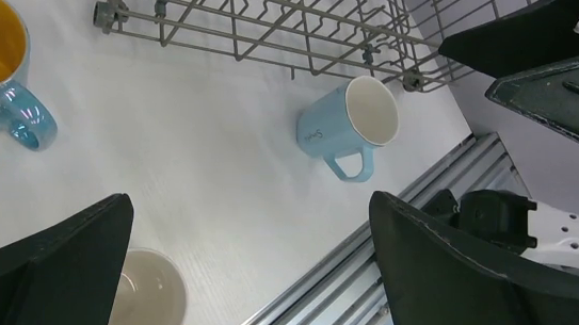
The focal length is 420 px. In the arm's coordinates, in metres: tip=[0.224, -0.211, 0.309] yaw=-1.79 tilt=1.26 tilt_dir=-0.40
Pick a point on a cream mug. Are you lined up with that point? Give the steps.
Cream mug: at (149, 304)
Going straight down, the gripper lands at: (102, 260)
Gap right in the picture ≈ 0.038 m
Gap up in the picture ≈ -0.039 m
Picture right, in the arm's axes = (cos(yaw), sin(yaw)) = (cos(-1.79), sin(-1.79)) = (-0.217, -0.976)
Picture up, in the arm's axes = (-sin(yaw), cos(yaw)) = (0.976, -0.217)
Move = gap right * picture right + gap up * picture up = 0.038 * (-0.217, -0.976) + (-0.039) * (0.976, -0.217) = (-0.046, -0.029) m
Goal = tip + move = (0.224, -0.211) + (-0.046, -0.029) = (0.178, -0.240) m
Distance to move = sqrt((-0.046)^2 + (-0.029)^2) = 0.054 m
Lined up (within 0.02 m)? 0.054 >= 0.02, so no
